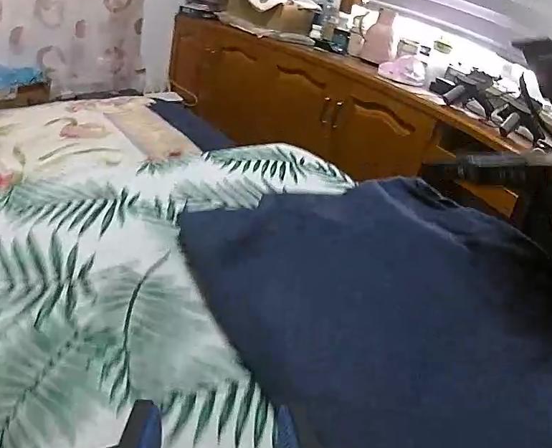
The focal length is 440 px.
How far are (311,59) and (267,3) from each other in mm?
368

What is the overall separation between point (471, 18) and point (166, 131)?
1.264 m

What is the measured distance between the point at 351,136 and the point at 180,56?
1.157 m

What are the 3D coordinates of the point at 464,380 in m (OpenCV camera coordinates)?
(0.108, 0.083, 0.220)

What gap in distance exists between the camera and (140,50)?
2055mm

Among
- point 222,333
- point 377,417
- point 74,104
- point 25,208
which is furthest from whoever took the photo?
point 74,104

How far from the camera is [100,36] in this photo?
73.69 inches

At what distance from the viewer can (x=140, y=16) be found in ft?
6.413

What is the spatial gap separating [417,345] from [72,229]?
9.83 inches

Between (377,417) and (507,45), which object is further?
(507,45)

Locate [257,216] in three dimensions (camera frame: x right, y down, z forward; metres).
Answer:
(-0.013, -0.006, 0.329)

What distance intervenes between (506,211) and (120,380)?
1180 millimetres

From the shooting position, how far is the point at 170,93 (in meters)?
2.264

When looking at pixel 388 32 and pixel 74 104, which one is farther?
pixel 388 32

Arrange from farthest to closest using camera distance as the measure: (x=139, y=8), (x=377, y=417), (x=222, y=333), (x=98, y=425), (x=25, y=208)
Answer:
(x=139, y=8), (x=25, y=208), (x=222, y=333), (x=377, y=417), (x=98, y=425)

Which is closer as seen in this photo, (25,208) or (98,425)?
(98,425)

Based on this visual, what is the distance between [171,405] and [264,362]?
5.5 cm

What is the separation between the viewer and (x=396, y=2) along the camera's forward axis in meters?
1.740

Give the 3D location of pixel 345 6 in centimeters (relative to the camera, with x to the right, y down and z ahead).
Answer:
(34.0, -101.9, 186.7)

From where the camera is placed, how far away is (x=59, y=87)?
185.5 cm

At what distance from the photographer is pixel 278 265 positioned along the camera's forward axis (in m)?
0.287

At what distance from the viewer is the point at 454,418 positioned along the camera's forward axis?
19.9 centimetres

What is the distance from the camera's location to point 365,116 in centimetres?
143.1
